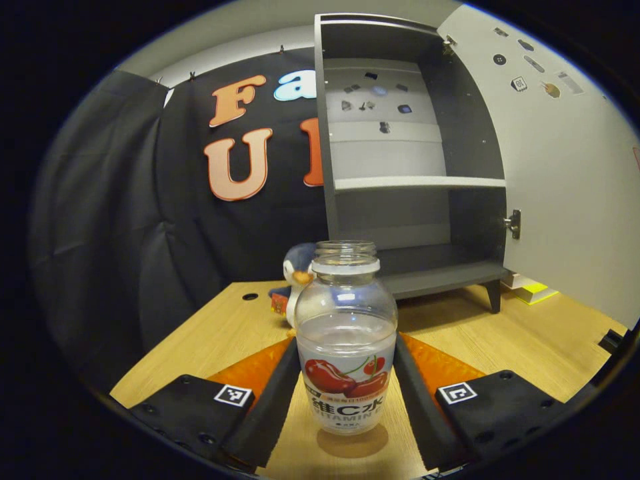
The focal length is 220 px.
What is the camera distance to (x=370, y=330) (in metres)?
0.104

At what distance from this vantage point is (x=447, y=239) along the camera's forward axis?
570 millimetres

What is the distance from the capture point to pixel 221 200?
2.699ft

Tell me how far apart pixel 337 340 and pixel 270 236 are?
2.489ft

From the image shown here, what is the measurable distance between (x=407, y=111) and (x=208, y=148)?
811 millimetres

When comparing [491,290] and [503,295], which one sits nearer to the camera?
[491,290]

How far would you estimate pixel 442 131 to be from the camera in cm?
50.3

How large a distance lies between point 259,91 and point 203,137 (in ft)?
1.128

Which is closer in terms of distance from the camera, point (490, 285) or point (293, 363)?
point (293, 363)

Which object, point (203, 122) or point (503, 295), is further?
point (203, 122)

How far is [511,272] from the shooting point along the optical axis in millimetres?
300

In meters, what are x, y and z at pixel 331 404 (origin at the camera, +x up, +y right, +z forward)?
(-0.122, 0.002, 0.102)

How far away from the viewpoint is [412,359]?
0.324ft

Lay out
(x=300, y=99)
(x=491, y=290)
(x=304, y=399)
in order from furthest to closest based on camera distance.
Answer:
(x=300, y=99), (x=491, y=290), (x=304, y=399)

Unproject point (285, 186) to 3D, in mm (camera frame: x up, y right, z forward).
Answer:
(227, -135, 784)

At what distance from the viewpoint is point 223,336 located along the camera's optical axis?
17.78 inches

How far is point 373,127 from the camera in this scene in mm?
547

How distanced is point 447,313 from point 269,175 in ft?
2.568

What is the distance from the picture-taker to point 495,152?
0.300m

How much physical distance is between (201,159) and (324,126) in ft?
2.547

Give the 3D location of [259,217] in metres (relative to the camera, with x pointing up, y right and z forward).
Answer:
(0.098, -0.237, 0.817)

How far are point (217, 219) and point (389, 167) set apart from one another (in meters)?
0.704

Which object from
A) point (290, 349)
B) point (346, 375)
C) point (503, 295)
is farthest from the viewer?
point (503, 295)
